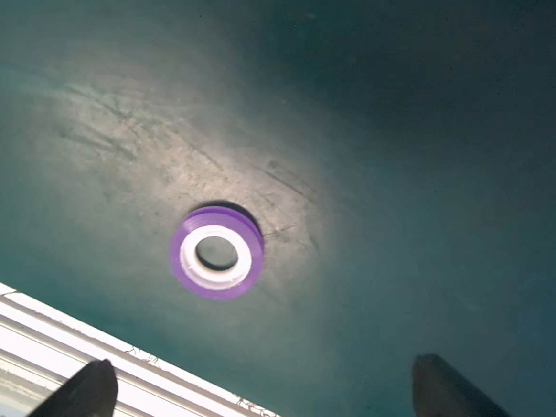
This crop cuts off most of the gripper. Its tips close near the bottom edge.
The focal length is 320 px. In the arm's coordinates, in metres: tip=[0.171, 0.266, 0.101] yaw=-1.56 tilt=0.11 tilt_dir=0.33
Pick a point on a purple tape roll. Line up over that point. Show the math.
Purple tape roll: at (208, 222)
Where the gripper would land: (264, 241)
Gap right in the picture ≈ -0.030 m
Gap up in the picture ≈ 0.012 m
Picture right, in the arm's axes = (cos(yaw), sin(yaw)) = (cos(-1.56), sin(-1.56)) = (0.011, -1.000)
Picture up, in the arm's axes = (-sin(yaw), cos(yaw)) = (1.000, 0.011)
Move = gap right * picture right + gap up * picture up = -0.030 * (0.011, -1.000) + 0.012 * (1.000, 0.011) = (0.012, 0.030) m
Goal = tip + move = (0.171, 0.266) + (0.012, 0.030) = (0.183, 0.296) m
Distance to move = sqrt(0.012^2 + 0.030^2) = 0.032 m
Lined up before moving (within 0.02 m)? 0.032 >= 0.02, so no
